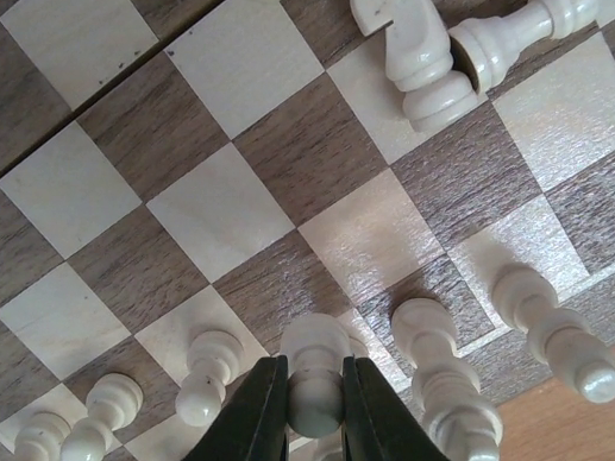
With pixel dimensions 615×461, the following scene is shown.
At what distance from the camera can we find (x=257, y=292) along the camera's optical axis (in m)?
0.137

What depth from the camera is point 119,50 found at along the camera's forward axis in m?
0.116

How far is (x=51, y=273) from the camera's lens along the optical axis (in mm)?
137

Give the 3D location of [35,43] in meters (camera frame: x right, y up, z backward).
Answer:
(-0.069, 0.048, -0.117)

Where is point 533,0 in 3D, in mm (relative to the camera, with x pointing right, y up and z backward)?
(51, 52, -102)

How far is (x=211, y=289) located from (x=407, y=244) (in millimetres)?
58

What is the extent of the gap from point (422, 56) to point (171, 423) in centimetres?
13.3

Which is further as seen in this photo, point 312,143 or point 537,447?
point 537,447

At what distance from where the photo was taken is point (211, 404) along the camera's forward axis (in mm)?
119

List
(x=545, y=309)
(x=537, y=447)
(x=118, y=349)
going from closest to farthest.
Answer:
(x=545, y=309), (x=118, y=349), (x=537, y=447)

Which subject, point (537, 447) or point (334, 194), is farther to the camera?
point (537, 447)

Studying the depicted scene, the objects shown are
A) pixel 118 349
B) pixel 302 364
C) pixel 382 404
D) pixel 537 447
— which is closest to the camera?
pixel 382 404

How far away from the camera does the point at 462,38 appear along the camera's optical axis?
100 millimetres

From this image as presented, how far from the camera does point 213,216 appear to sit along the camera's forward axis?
0.425 ft

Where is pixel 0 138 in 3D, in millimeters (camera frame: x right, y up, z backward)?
(-83, 25, -125)

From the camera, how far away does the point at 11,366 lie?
14.8 centimetres

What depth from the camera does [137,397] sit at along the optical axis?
0.479 feet

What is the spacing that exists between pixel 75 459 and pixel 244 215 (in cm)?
7.8

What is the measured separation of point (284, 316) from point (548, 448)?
124mm

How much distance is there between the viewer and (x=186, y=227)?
131mm

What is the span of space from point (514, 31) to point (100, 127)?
105 mm

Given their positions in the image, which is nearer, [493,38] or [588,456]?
[493,38]
